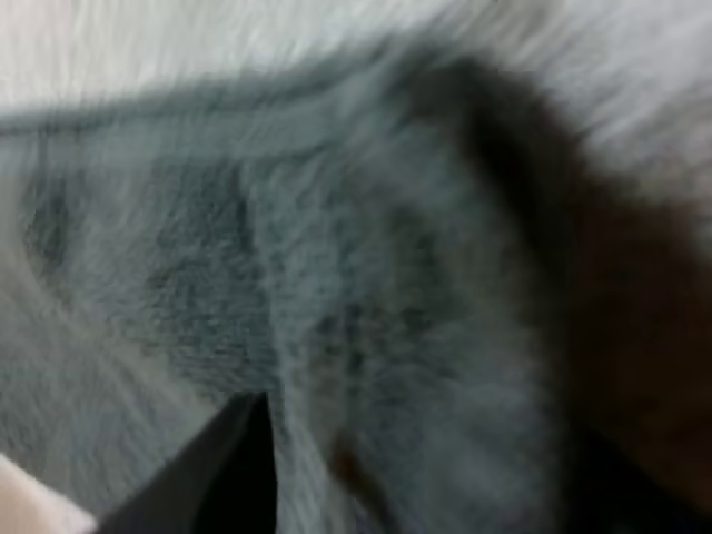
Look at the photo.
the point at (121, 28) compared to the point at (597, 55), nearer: The point at (597, 55)
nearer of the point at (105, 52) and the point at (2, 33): The point at (105, 52)
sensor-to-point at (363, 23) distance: 11.7 cm
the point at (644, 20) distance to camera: 8.5 cm
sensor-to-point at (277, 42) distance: 13.2 cm
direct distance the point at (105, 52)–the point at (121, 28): 1.2 cm
